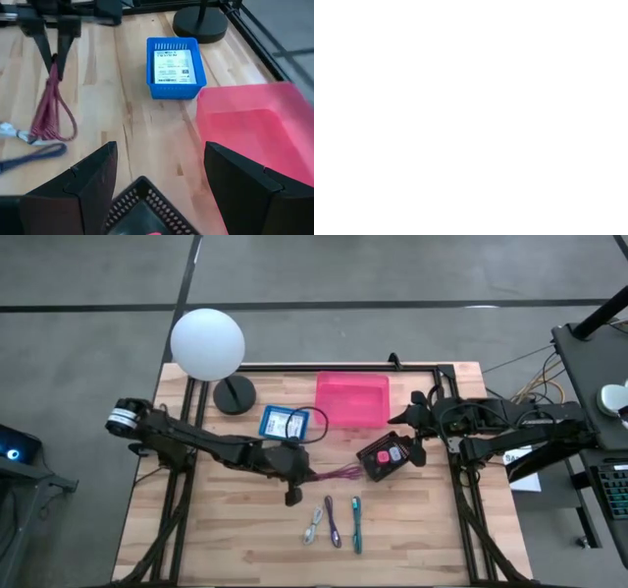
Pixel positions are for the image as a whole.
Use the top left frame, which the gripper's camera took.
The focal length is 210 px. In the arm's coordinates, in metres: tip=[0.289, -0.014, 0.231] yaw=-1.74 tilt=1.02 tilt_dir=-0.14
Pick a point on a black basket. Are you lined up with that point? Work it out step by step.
Black basket: pixel (140, 212)
Where the gripper would land if lowered vertically: (161, 234)
Error right in the image ≈ -0.030 m
Error up in the image ≈ 0.028 m
Image right, in the arm's axes = (cos(yaw), sin(yaw)) = (cos(-1.74), sin(-1.74)) = (-0.168, -0.986)
Image up, in the arm's axes = (-sin(yaw), cos(yaw)) = (0.986, -0.168)
Move = error right × image right + error up × image up = -0.030 × (-0.168, -0.986) + 0.028 × (0.986, -0.168) = (0.033, 0.025) m
New position = tip + move = (0.289, -0.014) + (0.033, 0.025) = (0.322, 0.011) m
Length of the move = √(0.033² + 0.025²) = 0.041 m
Lined up (within 0.02 m)? 0.041 ≥ 0.02, so no
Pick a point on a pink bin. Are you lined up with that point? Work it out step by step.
Pink bin: pixel (263, 139)
Where the gripper would land if lowered vertically: (161, 234)
Error right in the image ≈ 0.197 m
Error up in the image ≈ 0.154 m
Image right, in the arm's axes = (cos(yaw), sin(yaw)) = (cos(-1.74), sin(-1.74)) = (-0.168, -0.986)
Image up, in the arm's axes = (-sin(yaw), cos(yaw)) = (0.986, -0.168)
Move = error right × image right + error up × image up = 0.197 × (-0.168, -0.986) + 0.154 × (0.986, -0.168) = (0.119, -0.220) m
New position = tip + move = (0.289, -0.014) + (0.119, -0.220) = (0.408, -0.234) m
Length of the move = √(0.119² + (-0.220)²) = 0.250 m
Lined up (within 0.02 m)? 0.250 ≥ 0.02, so no
